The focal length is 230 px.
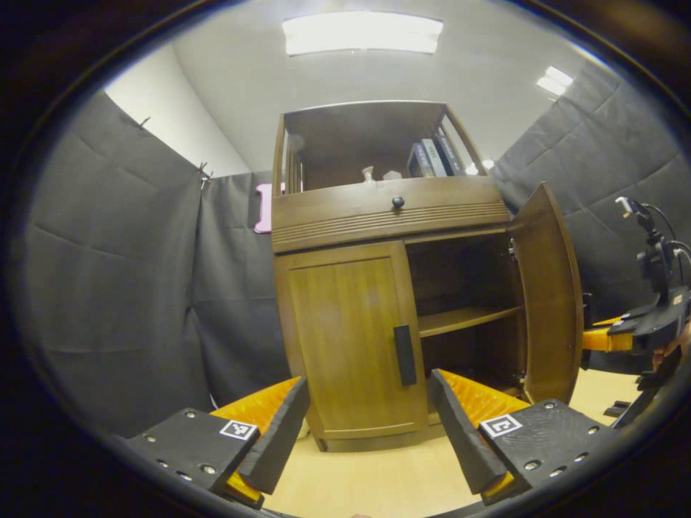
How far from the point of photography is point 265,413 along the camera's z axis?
8.7 cm

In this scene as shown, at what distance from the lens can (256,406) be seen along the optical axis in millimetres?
90

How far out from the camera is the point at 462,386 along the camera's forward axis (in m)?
0.103

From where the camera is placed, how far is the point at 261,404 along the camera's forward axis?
0.094m

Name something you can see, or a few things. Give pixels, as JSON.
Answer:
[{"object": "dark handle", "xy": [404, 355]}, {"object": "brown wooden shoe cabinet", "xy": [380, 216]}, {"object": "inner shelf", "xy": [467, 318]}]

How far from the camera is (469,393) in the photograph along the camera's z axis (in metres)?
0.092

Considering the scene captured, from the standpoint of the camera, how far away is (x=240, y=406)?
0.280 ft
